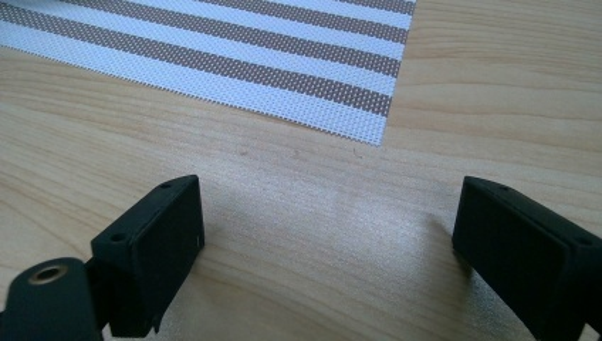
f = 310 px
Q: I want to know how far the surface at <411, 301> is from the camera.
A: 93 millimeters
Q: depth check: the surface at <527, 205> vs the surface at <145, 104>, which is farther
A: The surface at <145, 104>
Q: So how far is the surface at <46, 117> from the surface at <411, 301>?
A: 157 millimeters
Q: please estimate depth for the surface at <557, 70>
A: 139 millimeters
Q: What's the as-the-crow-flies distance from the surface at <587, 46> to the surface at <527, 205>?
A: 133 millimeters
Q: Find the depth of the surface at <588, 114>.
A: 127 millimeters
Q: how far away is the surface at <46, 117> from the camera in this shot
A: 127 millimeters
Q: Depth reading at the surface at <587, 46>?
A: 146 millimeters
